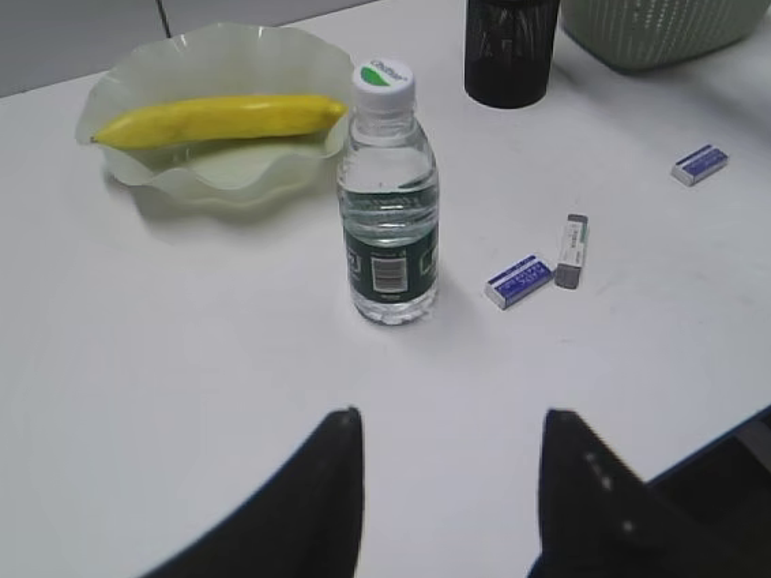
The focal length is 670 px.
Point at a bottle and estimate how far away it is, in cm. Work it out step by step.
Location: (387, 207)
Endpoints: (338, 192), (439, 192)
Apparent size = 439 - 338 = 101 px
True size ≈ 5.6 cm
Depth = focal length · true size / apparent size = 670 · 5.6 / 101 = 37.1 cm
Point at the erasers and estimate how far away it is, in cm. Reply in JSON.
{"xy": [521, 281], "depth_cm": 45.4}
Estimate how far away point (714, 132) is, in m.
0.579
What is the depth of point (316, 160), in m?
0.474
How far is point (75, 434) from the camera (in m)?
0.388
